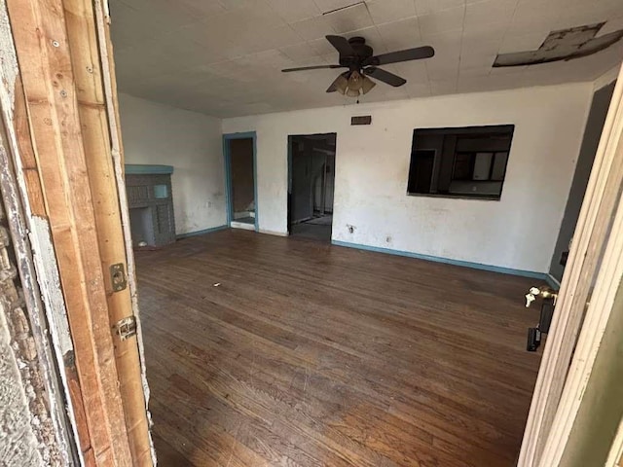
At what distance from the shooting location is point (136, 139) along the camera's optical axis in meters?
4.27

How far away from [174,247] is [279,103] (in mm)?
3071

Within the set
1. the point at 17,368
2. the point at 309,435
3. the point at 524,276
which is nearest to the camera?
the point at 17,368

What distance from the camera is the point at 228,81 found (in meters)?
3.33

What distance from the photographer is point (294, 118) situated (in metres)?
4.95

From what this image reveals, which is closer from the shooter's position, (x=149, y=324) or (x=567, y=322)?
(x=567, y=322)

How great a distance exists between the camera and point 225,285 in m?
3.14

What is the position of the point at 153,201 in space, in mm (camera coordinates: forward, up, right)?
(4422, 534, -2670)

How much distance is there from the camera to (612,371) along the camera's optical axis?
1.63ft

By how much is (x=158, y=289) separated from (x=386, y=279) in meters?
2.78

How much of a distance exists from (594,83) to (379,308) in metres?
3.53

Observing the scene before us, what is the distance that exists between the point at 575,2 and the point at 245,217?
6.26m

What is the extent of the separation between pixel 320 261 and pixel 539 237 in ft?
9.83

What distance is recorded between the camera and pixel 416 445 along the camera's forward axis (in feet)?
4.43

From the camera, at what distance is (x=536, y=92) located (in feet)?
10.6

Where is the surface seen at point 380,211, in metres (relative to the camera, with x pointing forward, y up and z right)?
(4.51, 0.38, 1.18)

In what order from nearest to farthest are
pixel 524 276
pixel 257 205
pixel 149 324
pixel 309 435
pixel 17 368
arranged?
pixel 17 368 → pixel 309 435 → pixel 149 324 → pixel 524 276 → pixel 257 205

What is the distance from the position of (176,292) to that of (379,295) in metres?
2.29

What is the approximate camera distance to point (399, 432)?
55.6 inches

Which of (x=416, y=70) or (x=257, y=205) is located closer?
(x=416, y=70)

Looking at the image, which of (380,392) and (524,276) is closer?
(380,392)

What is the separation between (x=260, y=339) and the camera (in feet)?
7.07

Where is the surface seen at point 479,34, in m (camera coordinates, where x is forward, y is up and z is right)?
(2.10, 1.59, 1.34)
